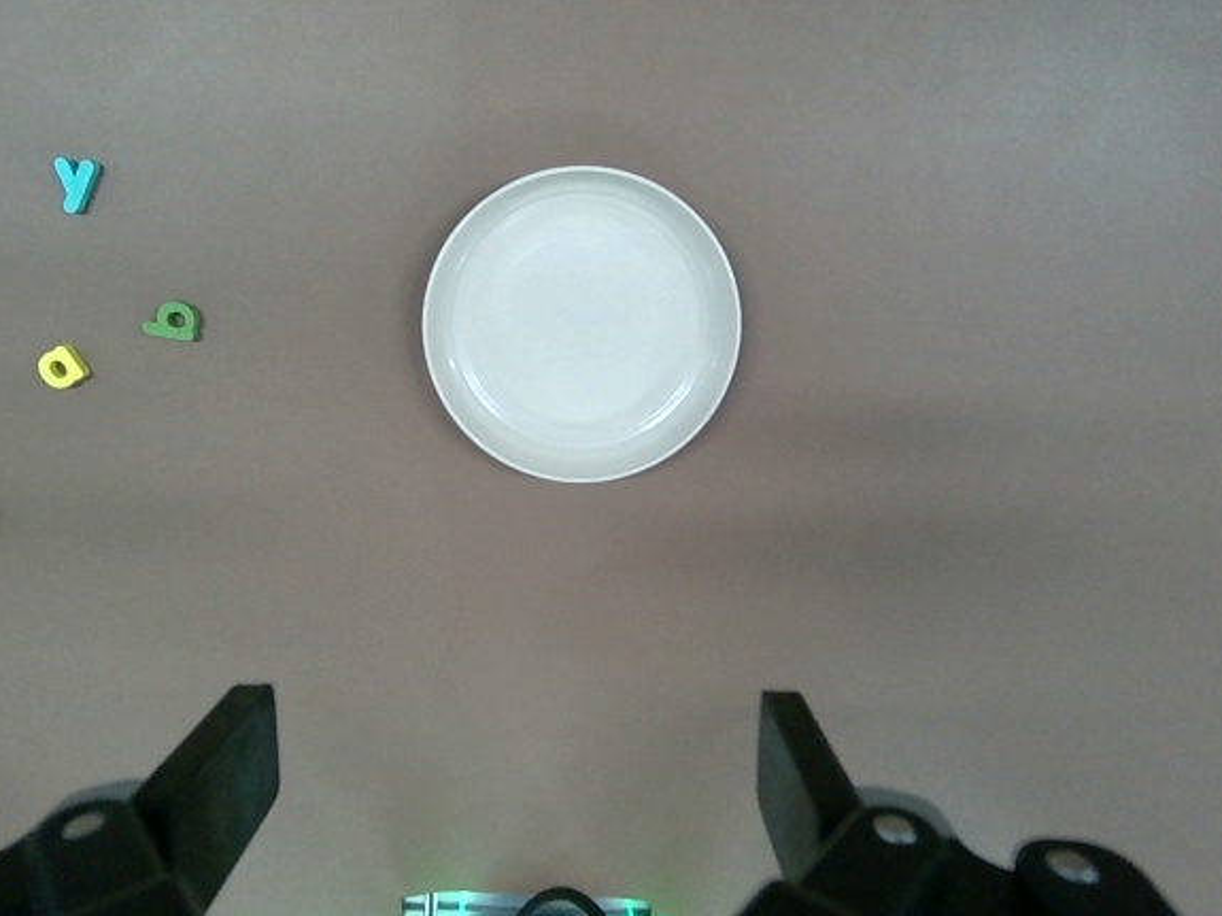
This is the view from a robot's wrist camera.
from the camera's view, the olive-green letter at (173, 321) is, relative to the beige plate at (579, 321), on the left.
With the camera unmoved, the horizontal direction the yellow round-bowled letter at (62, 366) must move in to be centred is right.
